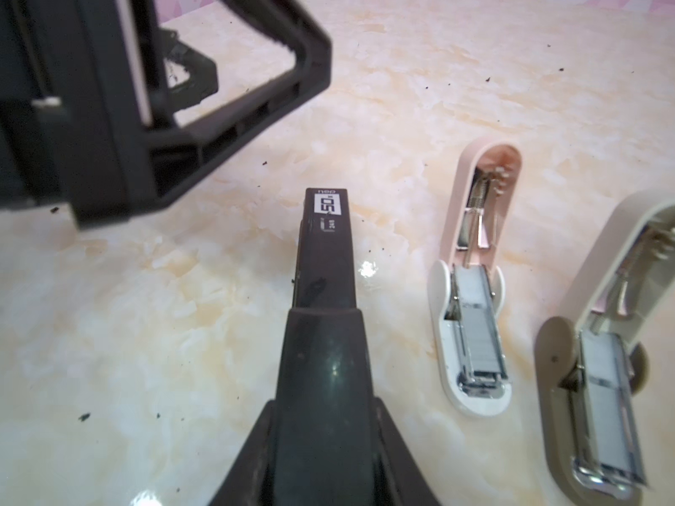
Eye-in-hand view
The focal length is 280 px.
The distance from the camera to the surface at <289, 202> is 197 mm.
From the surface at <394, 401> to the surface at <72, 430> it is 144 mm.
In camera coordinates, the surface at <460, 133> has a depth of 245 mm.
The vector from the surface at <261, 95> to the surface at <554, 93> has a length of 318 mm.
